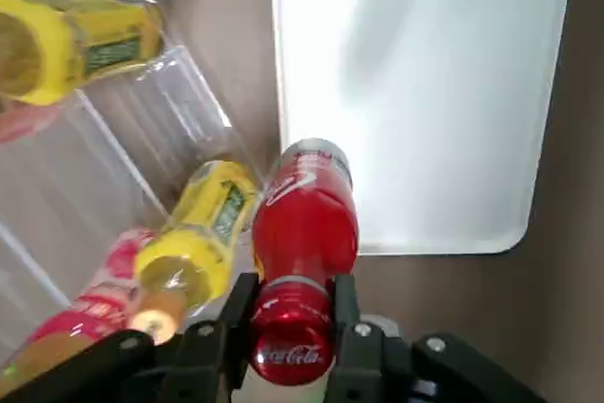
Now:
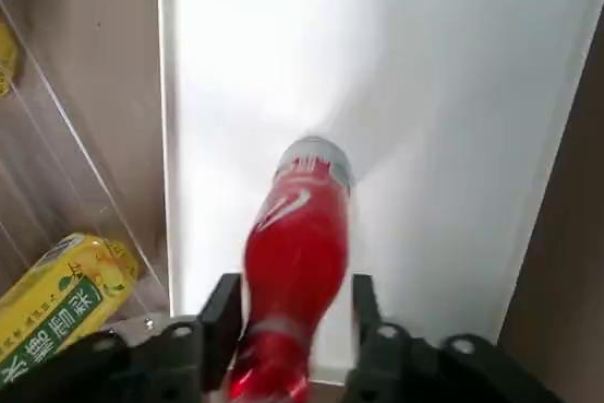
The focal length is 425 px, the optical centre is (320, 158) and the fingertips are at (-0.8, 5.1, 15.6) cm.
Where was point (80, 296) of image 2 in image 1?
[235, 196]
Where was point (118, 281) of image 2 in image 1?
[250, 188]
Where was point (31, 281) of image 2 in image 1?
[194, 192]
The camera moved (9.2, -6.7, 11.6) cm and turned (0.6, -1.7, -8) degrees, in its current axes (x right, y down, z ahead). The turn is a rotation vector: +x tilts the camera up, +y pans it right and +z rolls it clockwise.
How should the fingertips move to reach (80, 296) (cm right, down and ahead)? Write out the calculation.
Same point in image 1: (235, 196)
Lens distortion: small
Corrected for the turn = (235, 196) rotated by (-0.6, 1.7, 8) degrees = (243, 189)
Shift in x = 243 - 80 = 163 px
Pixels from centre = 243 - 320 = -77 px
Depth = (focal length * move right - pixels from centre * move ahead) / shift = (425 * 9.2 - (-77) * 11.6) / 163 = (3910 - (-893.2)) / 163 = 4803.2 / 163 = 29.5 cm
Right of the camera: about -16.9 cm
Down from the camera: about 9.6 cm
Offset = (right, down, depth) - fingertips = (-16.9, 9.6, 29.5) - (-0.8, 5.1, 15.6) = (-16.1, 4.5, 13.9) cm
Between the fingers? no
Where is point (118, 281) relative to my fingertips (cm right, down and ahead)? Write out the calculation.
Same point in image 1: (250, 188)
Lens distortion: small
Corrected for the turn = (250, 188) rotated by (-0.6, 1.7, 8) degrees = (259, 183)
Shift in x = 259 - 118 = 141 px
Pixels from centre = 259 - 320 = -61 px
Depth = (focal length * move right - pixels from centre * move ahead) / shift = (425 * 9.2 - (-61) * 11.6) / 141 = (3910 - (-707.6)) / 141 = 4617.6 / 141 = 32.7 cm
Right of the camera: about -15.8 cm
Down from the camera: about 9.5 cm
Offset = (right, down, depth) - fingertips = (-15.8, 9.5, 32.7) - (-0.8, 5.1, 15.6) = (-15.0, 4.4, 17.1) cm
Between the fingers? no
